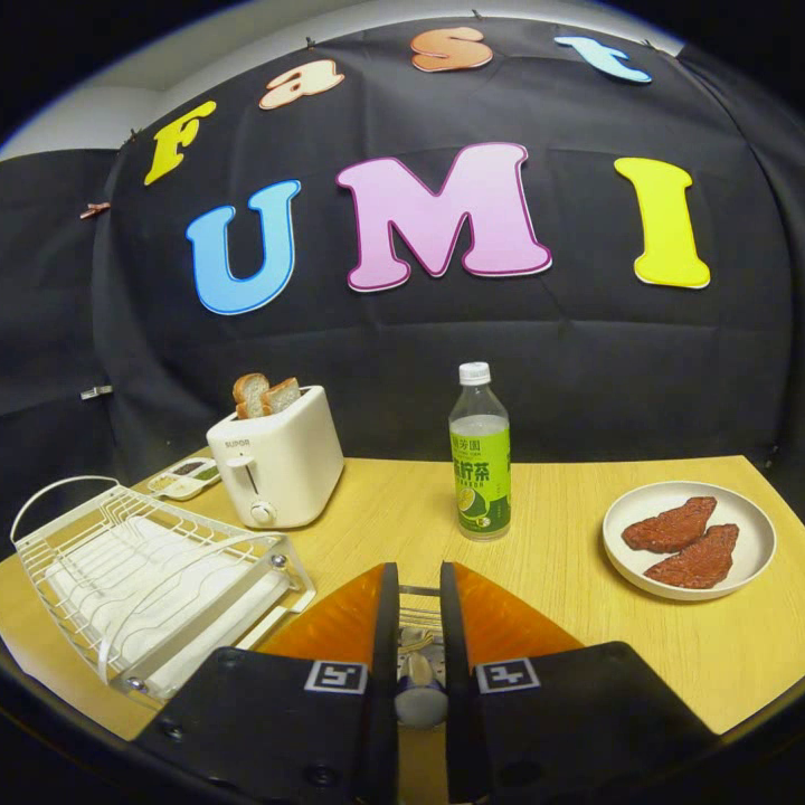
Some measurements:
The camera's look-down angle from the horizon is 16 deg.
